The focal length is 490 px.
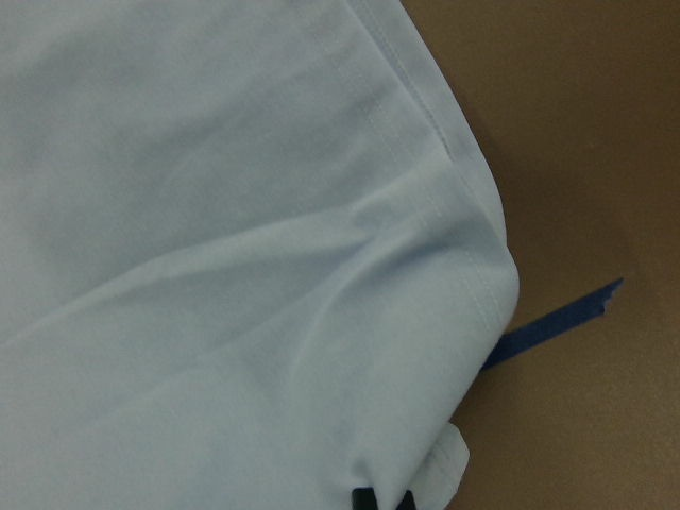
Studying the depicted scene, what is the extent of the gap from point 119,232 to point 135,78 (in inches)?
2.78

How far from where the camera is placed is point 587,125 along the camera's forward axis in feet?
0.66

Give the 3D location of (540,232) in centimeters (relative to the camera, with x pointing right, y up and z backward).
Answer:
(8.3, 0.9, -20.6)

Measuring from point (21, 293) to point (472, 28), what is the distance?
23.9 centimetres

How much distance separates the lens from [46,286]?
0.23 m

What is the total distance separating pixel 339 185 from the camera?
21.4 cm

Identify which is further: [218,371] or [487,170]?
[218,371]

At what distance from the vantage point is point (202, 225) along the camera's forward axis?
22.0cm

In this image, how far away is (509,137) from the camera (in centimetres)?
20.5

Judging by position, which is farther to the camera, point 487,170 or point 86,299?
point 86,299

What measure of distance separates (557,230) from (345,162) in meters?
0.09

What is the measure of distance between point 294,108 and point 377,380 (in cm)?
12.1

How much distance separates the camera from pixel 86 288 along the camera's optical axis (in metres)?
0.23

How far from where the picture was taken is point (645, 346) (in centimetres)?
20.3

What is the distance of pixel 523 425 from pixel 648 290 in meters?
0.08

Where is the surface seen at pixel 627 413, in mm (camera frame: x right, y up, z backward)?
(120, -67, -206)

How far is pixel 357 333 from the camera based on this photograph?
208 mm

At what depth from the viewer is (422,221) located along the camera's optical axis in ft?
0.66

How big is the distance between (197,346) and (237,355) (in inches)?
0.77

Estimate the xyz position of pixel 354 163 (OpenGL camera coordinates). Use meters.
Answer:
(0.006, 0.039, -0.211)
